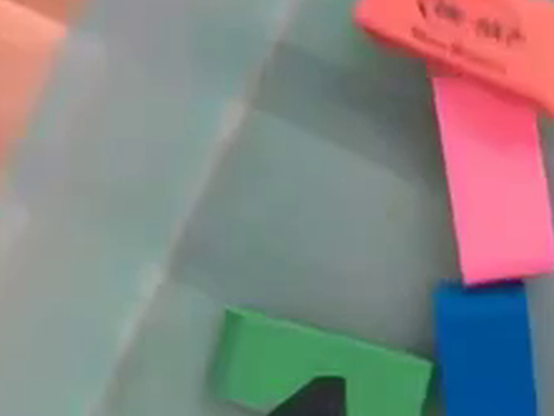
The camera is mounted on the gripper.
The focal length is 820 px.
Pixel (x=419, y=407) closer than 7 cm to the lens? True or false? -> False
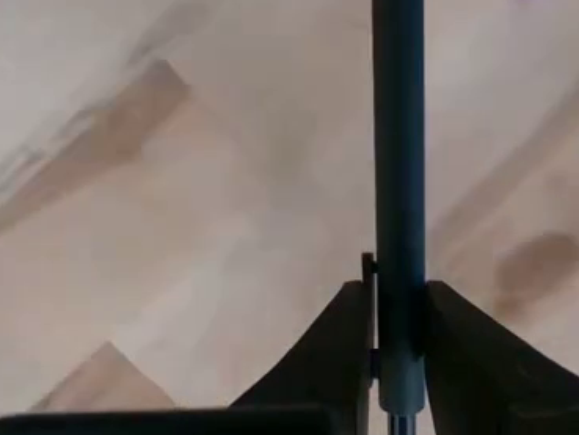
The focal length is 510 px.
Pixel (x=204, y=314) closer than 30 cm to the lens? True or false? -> True
